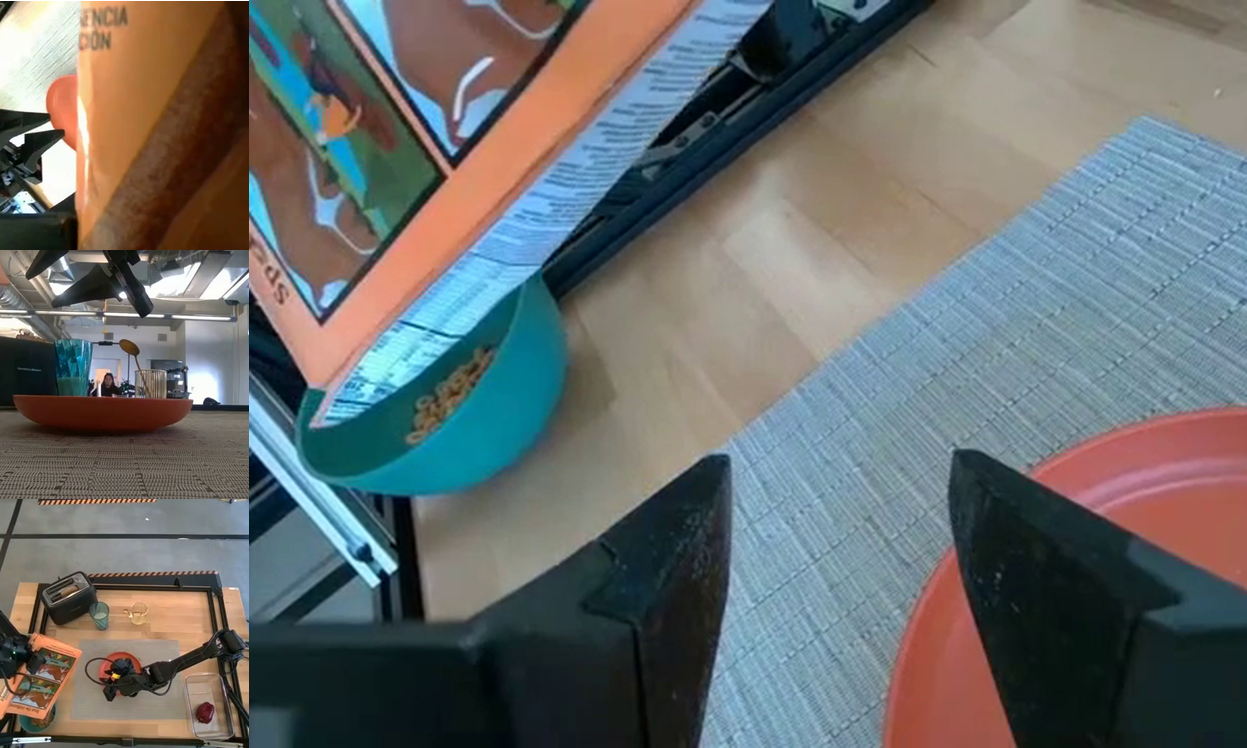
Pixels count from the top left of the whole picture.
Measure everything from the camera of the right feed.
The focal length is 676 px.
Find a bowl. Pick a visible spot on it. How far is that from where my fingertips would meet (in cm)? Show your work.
Where the fingertips would meet: at (839, 488), depth ≈ 10.9 cm
Bowl: at (453, 418), depth ≈ 30.7 cm
Forward = object depth − fingertip depth = 30.7 − 10.9 = 19.8 cm
Right of the fingertips ≈ -15.7 cm
Down from the fingertips ≈ 0.2 cm
Total distance = √(forward² + right² + down²) = √(19.8² + (-15.7)² + 0.2²) = 25.3 cm
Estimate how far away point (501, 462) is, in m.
0.34
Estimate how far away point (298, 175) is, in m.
0.24
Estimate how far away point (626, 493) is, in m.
0.33
